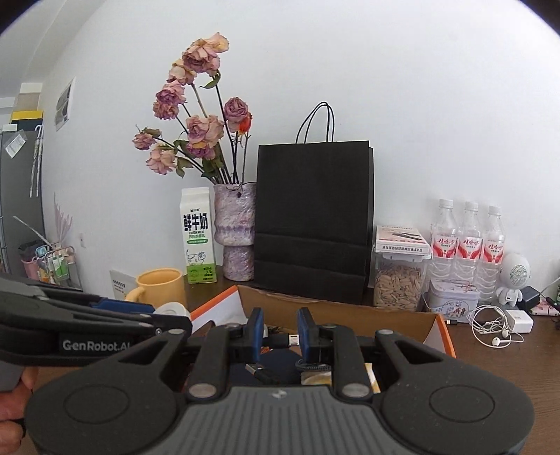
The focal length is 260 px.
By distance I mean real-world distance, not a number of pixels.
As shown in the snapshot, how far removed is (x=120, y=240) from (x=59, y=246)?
0.929 m

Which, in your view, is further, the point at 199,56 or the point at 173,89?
the point at 173,89

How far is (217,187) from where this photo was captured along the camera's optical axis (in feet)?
1.911

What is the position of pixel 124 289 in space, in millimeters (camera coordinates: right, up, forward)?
(-777, -183, 1117)

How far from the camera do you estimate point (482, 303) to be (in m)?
0.436

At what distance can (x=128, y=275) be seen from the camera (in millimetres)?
1074

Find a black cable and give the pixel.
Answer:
(277,340)

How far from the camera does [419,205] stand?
0.513m

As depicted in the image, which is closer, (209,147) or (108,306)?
(108,306)

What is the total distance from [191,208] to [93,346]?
53.3 centimetres

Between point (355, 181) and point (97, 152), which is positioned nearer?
point (355, 181)

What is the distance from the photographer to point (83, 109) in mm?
1023

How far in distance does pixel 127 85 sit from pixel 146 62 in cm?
15.1

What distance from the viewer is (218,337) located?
86 millimetres

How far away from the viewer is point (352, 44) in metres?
0.470

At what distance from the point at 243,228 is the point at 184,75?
390 millimetres

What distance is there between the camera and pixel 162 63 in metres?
0.730

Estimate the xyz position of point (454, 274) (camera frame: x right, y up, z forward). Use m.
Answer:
(0.371, -0.045, 0.467)
